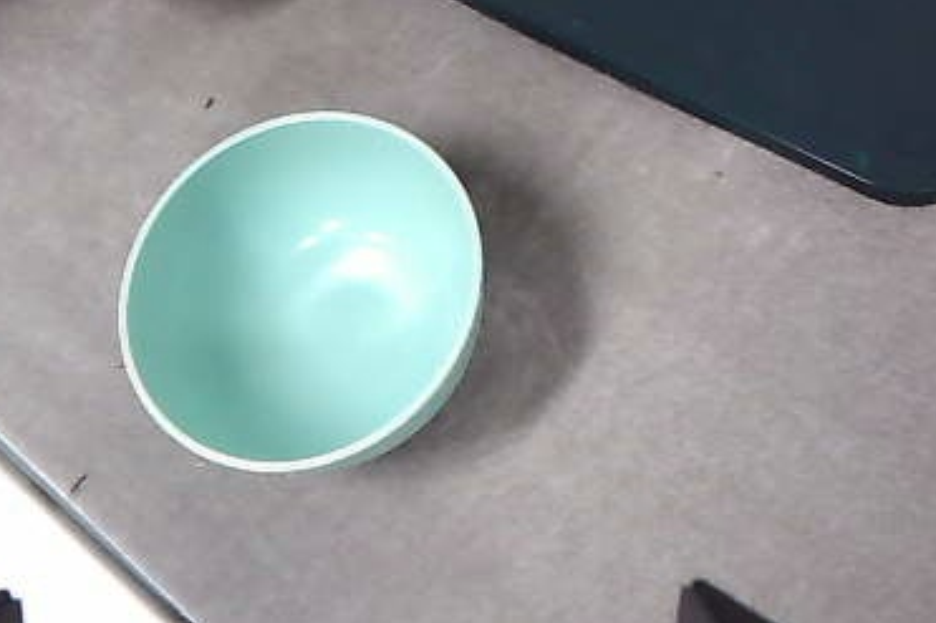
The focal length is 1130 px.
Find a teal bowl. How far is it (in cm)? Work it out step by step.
Position in the image: (301, 293)
Edge pixels: (300, 114), (300, 470)
Size in pixels = 470 - 114 = 356 px
Physical size ≈ 11.7 cm
Distance from the camera = focal length × physical size / size in pixels = 1130 × 11.7 / 356 = 37.1 cm
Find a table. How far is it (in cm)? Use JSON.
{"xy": [737, 427], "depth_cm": 35.0}
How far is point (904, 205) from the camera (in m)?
0.354
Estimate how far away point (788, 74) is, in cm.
37.5
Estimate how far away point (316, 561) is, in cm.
38.1
